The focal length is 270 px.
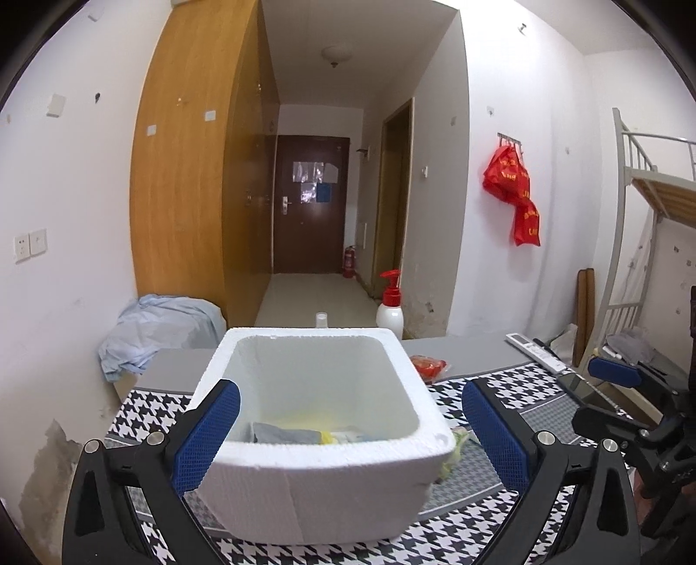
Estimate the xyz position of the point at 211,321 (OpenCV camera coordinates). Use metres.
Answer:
(-0.698, 0.096, 1.221)

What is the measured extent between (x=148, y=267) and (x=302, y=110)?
323.8 cm

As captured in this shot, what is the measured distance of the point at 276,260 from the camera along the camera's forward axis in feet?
12.54

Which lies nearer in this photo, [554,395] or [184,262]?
[554,395]

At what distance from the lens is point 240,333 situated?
265 mm

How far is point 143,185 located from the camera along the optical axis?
1.02m

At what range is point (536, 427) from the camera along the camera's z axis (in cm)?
32.7

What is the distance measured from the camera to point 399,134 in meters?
2.36

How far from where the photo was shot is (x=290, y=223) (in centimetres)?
367.5

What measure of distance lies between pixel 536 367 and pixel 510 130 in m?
1.46

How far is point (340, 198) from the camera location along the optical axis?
144.87 inches

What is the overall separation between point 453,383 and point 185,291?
140.0 centimetres

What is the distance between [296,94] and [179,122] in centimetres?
251.5

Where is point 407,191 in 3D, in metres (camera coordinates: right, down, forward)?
(0.473, -0.915, 2.034)

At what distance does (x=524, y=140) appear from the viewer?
1.19m

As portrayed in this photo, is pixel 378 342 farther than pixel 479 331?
No

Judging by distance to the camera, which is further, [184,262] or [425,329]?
[425,329]

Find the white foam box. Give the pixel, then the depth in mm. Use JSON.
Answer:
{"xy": [322, 483], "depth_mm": 131}
